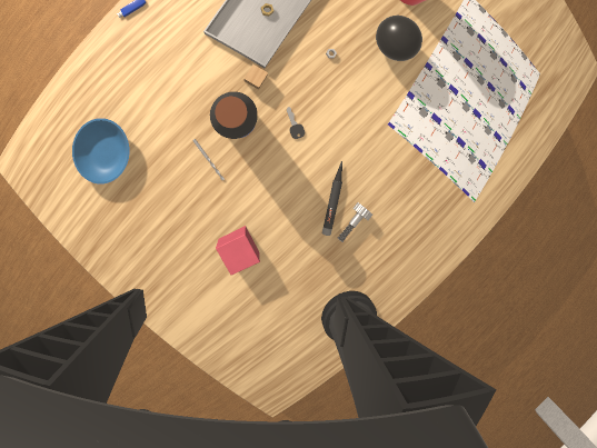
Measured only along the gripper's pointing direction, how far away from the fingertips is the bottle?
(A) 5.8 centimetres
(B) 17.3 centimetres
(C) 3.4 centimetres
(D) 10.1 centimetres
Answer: B
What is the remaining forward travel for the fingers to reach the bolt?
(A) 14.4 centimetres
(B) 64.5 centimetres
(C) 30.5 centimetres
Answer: C
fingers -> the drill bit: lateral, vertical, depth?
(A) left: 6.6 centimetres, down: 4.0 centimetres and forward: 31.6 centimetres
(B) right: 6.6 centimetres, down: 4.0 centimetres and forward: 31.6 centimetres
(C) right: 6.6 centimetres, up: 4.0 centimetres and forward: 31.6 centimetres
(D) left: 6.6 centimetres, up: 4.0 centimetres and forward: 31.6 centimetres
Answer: D
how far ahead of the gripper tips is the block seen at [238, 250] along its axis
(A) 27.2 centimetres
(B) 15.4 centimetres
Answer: A
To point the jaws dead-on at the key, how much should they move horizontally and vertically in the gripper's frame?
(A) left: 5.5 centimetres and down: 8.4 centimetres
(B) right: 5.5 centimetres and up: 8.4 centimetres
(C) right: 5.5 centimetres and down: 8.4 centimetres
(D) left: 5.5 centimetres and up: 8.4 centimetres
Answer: B
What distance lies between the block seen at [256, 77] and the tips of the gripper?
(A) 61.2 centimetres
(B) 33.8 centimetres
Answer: B
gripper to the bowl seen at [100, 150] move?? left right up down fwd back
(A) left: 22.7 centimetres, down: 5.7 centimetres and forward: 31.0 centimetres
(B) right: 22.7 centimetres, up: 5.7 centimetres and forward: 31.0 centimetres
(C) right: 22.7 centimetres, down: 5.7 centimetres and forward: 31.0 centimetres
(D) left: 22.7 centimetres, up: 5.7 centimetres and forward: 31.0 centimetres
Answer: D
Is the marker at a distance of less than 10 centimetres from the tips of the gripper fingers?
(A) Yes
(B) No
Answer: B
